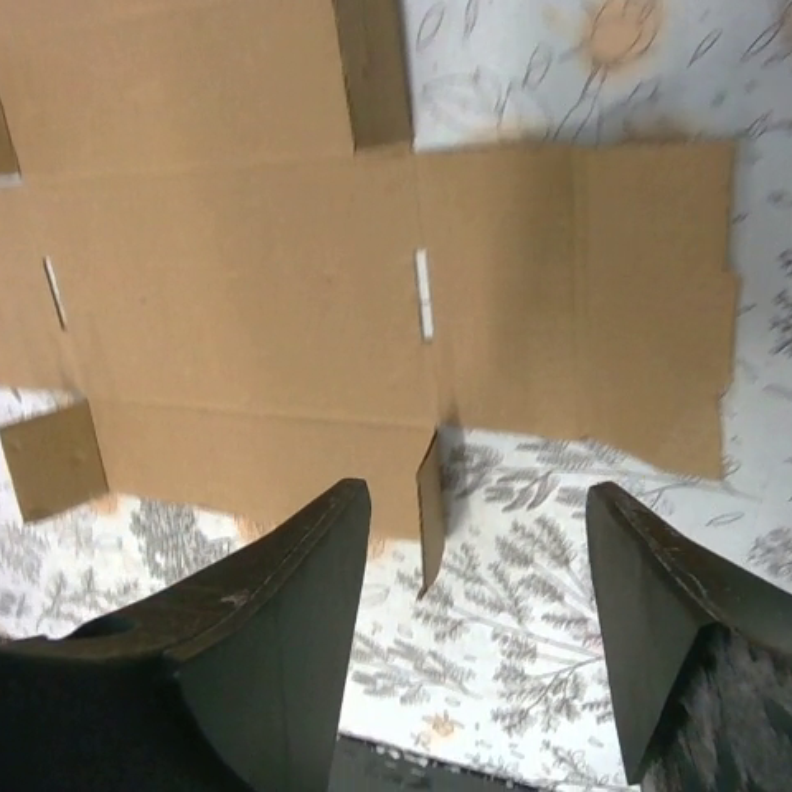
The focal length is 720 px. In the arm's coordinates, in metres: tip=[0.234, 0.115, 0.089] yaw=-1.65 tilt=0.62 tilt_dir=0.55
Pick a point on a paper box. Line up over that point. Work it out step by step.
Paper box: pixel (296, 289)
Where the gripper would land: (587, 367)
Offset right in the image ≈ -0.107 m
Offset up in the image ≈ 0.016 m
Image right, in the arm's axes = (cos(yaw), sin(yaw)) = (cos(-1.65), sin(-1.65)) = (-0.079, -0.997)
Image up, in the arm's axes = (-sin(yaw), cos(yaw)) = (0.997, -0.079)
Move = offset right × image right + offset up × image up = -0.107 × (-0.079, -0.997) + 0.016 × (0.997, -0.079) = (0.024, 0.105) m
Target = tip + move = (0.234, 0.115) + (0.024, 0.105) = (0.258, 0.220) m
Distance to move = √(0.024² + 0.105²) = 0.108 m
Lined up to begin with (within 0.02 m)? 0.108 ≥ 0.02, so no
